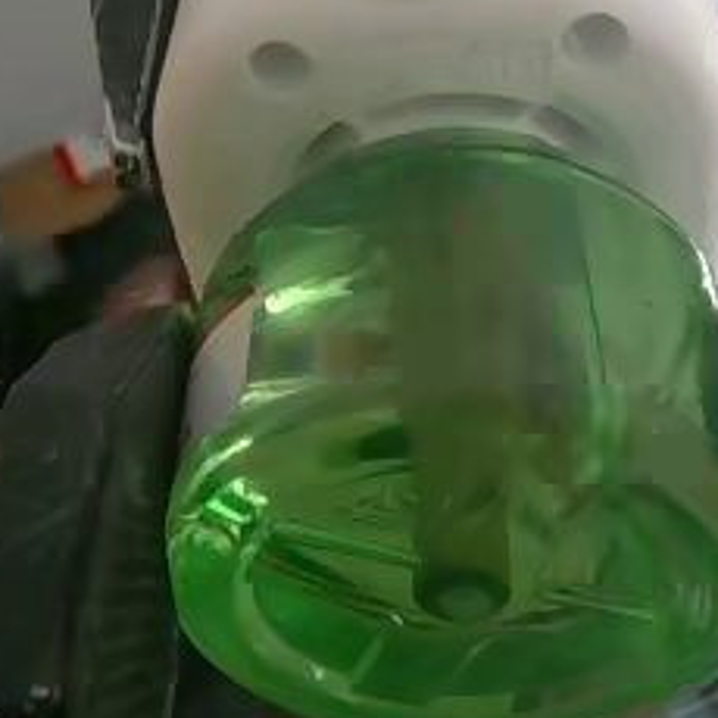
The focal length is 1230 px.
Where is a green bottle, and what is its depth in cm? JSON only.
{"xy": [454, 529], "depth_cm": 8.1}
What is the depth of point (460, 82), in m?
0.10
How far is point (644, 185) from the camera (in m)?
0.11
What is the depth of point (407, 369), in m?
0.08
